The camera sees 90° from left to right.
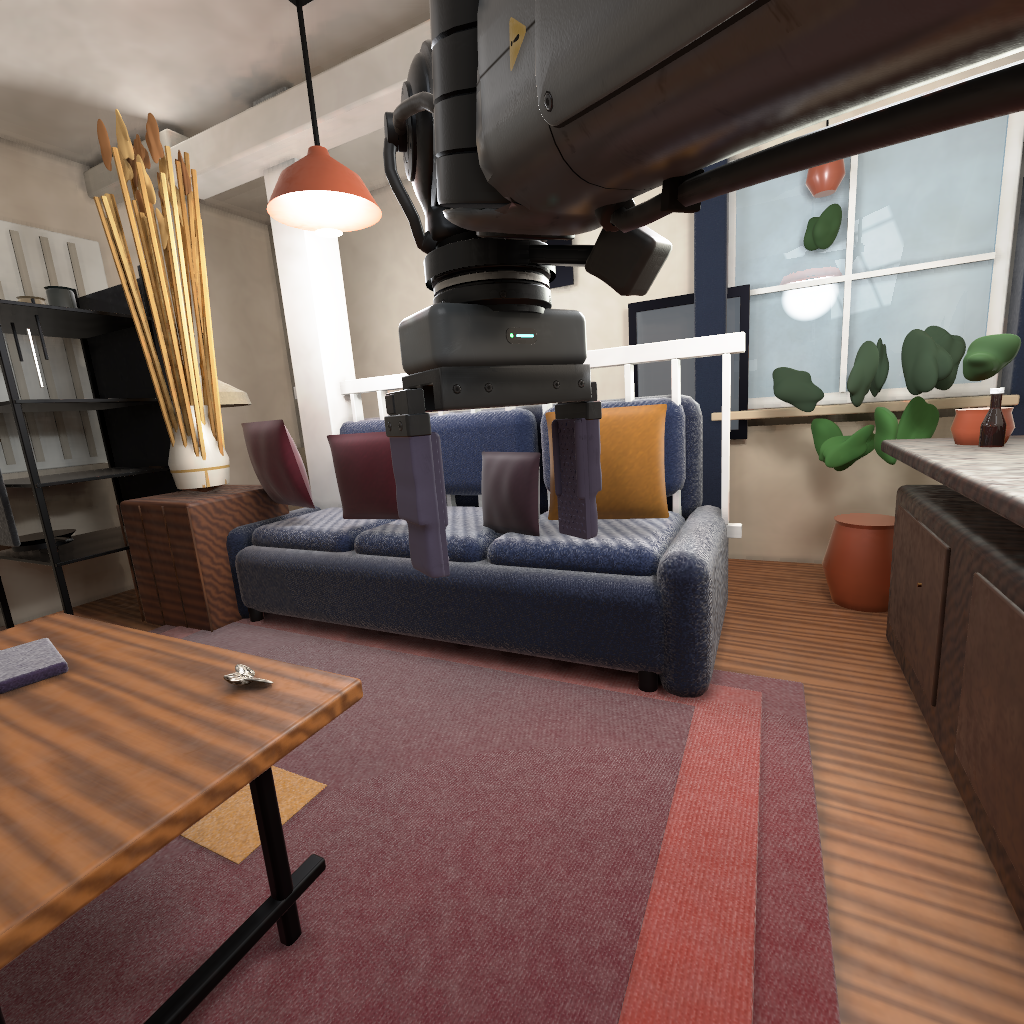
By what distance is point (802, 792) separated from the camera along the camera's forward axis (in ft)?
4.352

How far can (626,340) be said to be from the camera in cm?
340.2

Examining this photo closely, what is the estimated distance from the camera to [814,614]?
2431 mm

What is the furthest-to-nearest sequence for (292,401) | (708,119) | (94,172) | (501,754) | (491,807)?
1. (292,401)
2. (94,172)
3. (501,754)
4. (491,807)
5. (708,119)

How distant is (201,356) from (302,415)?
1.963 ft

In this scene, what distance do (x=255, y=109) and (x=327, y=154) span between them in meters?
0.856

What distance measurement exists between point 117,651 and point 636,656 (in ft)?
5.056

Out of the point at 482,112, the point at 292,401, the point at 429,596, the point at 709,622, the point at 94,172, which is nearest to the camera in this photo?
the point at 482,112

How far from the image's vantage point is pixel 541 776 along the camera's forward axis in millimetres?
1433

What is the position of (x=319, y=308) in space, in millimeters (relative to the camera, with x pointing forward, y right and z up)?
(2956, -1112, 1175)

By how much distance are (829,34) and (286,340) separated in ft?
17.547

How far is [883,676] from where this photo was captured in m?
1.874

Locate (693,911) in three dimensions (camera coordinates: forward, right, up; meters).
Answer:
(1.030, 0.365, -0.804)

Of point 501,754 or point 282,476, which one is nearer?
point 501,754

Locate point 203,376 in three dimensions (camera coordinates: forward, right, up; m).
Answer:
(2.834, -1.708, 0.750)

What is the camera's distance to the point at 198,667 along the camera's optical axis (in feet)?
3.965

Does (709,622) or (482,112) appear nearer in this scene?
(482,112)

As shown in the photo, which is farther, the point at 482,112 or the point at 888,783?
the point at 888,783

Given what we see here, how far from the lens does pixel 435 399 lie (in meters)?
0.249

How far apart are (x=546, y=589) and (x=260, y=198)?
405.1 cm

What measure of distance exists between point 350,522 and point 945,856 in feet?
8.118

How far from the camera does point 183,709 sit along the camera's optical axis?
1.029 m

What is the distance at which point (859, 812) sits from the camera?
128.6cm
